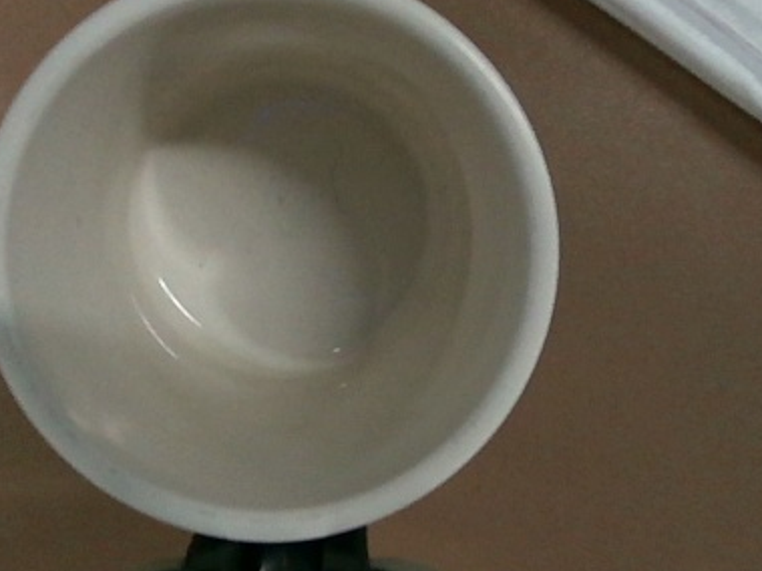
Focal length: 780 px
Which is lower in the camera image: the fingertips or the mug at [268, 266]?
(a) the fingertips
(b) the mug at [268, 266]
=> (a)
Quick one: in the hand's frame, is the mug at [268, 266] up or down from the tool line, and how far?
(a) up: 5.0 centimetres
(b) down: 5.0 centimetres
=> (a)
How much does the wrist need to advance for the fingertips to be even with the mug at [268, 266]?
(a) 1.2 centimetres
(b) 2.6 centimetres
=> (b)
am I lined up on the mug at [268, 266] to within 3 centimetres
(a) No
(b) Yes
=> (a)
